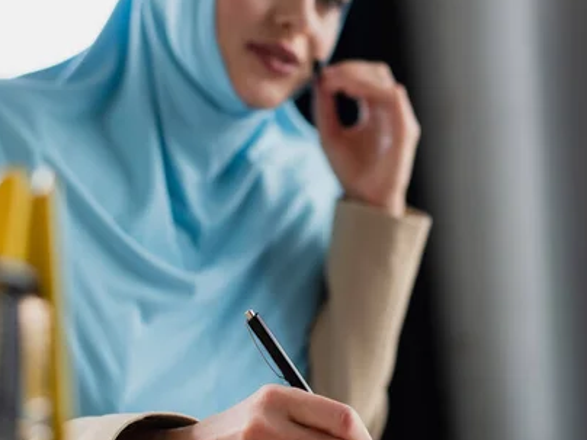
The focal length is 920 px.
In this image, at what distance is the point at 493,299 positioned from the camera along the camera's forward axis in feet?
3.41

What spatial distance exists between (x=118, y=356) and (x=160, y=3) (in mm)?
365

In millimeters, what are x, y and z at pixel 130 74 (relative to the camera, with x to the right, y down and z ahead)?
(-169, -150, 960)

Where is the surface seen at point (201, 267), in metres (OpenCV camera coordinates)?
(-0.10, 0.05, 0.95)

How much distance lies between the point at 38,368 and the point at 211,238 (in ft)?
1.78

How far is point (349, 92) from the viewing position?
1004 mm

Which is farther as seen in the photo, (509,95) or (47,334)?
(509,95)

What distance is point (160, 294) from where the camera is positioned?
3.06 ft

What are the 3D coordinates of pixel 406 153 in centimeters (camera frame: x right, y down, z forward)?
(12, -7, 100)

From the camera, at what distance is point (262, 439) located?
0.74 meters

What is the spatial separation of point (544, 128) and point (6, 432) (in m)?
0.84

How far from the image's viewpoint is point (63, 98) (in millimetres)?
946

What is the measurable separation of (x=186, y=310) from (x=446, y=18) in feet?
1.48

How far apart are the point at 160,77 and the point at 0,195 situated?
1.97ft

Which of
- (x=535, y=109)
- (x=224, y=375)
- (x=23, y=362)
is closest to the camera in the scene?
(x=23, y=362)

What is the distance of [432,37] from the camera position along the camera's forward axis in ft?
3.43

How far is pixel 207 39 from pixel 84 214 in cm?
22

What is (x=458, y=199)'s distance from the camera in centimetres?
104

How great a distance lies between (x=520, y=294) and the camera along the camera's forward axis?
1052mm

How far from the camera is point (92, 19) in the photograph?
37.7 inches

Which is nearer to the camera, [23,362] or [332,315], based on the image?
[23,362]

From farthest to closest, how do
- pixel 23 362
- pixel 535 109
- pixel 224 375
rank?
pixel 535 109, pixel 224 375, pixel 23 362
